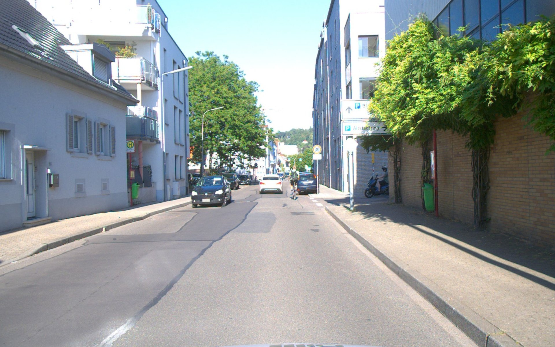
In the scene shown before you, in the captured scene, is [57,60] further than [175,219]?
No

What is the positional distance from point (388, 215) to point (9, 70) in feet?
37.8

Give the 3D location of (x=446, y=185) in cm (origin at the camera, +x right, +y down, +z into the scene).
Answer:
(462, 39, 1307)

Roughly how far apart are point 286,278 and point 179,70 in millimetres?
28934

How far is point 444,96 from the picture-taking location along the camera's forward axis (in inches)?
351

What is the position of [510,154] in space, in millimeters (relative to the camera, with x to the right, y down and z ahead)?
(4453, -306, 9084)

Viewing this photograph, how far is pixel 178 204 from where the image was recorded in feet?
82.1

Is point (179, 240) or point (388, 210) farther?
point (388, 210)

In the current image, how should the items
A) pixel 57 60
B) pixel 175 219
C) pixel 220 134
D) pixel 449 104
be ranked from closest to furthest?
pixel 449 104 < pixel 57 60 < pixel 175 219 < pixel 220 134

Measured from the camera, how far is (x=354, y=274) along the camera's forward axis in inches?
292

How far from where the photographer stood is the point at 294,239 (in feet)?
37.3

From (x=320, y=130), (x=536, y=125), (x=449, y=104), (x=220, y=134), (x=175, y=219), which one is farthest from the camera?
(x=220, y=134)

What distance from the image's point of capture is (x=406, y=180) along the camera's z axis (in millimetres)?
17642

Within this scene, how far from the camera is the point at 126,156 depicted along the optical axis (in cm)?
2148

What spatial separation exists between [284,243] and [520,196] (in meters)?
5.02

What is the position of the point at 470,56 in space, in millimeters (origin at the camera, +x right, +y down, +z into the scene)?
(3337, -1926, 8276)

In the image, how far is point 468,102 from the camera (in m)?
7.82

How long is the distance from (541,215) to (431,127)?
4042 millimetres

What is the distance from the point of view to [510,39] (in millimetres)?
6235

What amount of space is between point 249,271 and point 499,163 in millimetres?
5690

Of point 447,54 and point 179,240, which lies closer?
point 447,54

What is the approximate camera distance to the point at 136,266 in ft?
27.7

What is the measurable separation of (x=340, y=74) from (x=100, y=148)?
1975 centimetres
